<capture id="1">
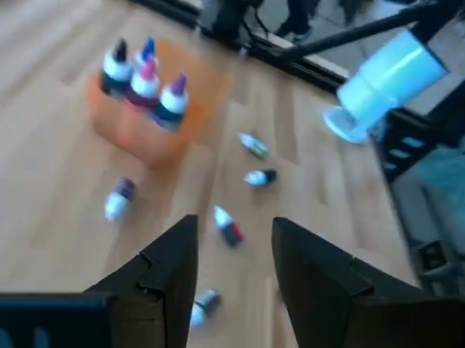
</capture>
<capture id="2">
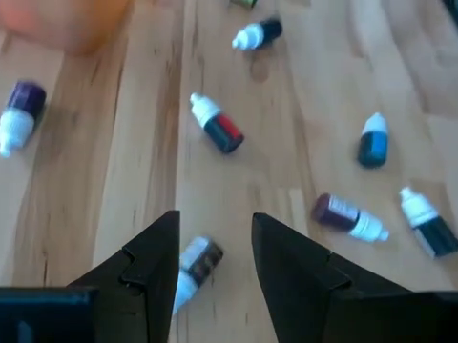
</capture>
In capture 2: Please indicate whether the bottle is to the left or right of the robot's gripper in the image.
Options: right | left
right
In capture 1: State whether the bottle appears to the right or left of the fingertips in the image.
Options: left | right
left
